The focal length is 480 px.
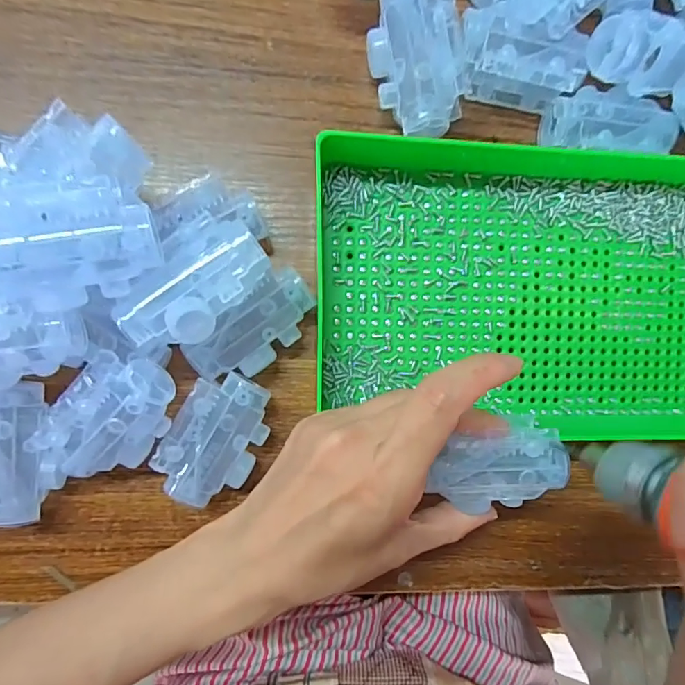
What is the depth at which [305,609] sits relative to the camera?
0.314 metres

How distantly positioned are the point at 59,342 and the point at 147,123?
128 millimetres

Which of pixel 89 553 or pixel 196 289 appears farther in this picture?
pixel 89 553

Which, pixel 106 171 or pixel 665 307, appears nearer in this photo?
pixel 106 171

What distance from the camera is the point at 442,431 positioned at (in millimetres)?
170

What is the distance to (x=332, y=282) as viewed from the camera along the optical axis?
264 mm

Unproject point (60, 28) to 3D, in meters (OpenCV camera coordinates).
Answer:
(-0.139, -0.150, 0.273)

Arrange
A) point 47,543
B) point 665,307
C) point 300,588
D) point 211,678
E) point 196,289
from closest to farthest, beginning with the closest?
point 300,588 < point 196,289 < point 47,543 < point 665,307 < point 211,678

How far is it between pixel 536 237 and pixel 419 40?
0.375 feet

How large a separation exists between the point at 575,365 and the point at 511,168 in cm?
11.4

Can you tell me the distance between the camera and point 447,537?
215mm

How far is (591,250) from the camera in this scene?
0.918 ft

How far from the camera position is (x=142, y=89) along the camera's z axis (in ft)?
0.897

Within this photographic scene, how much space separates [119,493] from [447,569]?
0.631 feet

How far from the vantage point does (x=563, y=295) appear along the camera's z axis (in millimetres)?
276

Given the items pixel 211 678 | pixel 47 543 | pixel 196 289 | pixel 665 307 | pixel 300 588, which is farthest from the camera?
pixel 211 678

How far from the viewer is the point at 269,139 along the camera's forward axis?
0.919 feet

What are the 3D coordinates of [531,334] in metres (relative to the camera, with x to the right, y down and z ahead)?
(0.108, -0.001, 0.272)

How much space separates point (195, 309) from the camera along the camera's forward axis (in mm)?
211

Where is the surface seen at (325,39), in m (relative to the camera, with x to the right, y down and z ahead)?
(-0.008, -0.157, 0.289)

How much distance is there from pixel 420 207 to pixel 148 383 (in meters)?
0.167

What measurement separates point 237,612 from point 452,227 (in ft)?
0.723

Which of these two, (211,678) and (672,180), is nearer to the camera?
(672,180)
